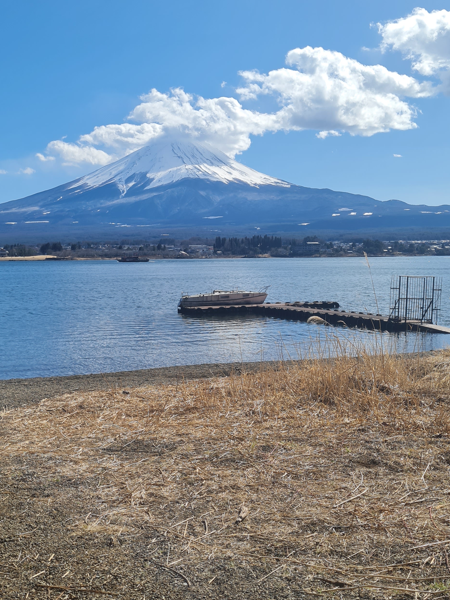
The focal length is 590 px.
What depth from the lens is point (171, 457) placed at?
211 inches

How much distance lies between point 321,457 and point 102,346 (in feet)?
82.6

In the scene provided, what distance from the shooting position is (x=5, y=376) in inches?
852

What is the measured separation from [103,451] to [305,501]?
2130 millimetres

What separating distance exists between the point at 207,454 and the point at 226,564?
6.92ft

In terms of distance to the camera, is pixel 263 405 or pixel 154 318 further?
pixel 154 318

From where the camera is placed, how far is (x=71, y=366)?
23.7 metres

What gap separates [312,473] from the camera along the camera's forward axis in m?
4.94

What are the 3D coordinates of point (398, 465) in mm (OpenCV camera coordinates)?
(1481, 1432, 5123)

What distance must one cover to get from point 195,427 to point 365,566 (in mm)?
3243

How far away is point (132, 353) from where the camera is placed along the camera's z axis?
27409 millimetres

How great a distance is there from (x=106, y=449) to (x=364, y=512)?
2601 millimetres

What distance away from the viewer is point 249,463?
17.0 ft

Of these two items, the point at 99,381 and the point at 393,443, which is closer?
the point at 393,443

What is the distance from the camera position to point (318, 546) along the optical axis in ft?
11.8

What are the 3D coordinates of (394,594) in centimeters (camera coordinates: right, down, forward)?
(87, 152, 307)

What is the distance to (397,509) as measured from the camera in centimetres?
418

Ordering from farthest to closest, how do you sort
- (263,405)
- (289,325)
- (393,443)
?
(289,325), (263,405), (393,443)

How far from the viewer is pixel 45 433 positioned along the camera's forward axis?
6238 mm

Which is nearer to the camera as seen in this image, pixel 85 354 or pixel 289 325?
pixel 85 354

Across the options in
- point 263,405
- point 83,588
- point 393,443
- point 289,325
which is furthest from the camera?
point 289,325

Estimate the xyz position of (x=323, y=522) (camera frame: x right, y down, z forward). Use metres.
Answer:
(0.65, 1.49, 3.94)

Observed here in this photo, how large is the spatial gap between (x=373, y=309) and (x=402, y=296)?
14.2 meters
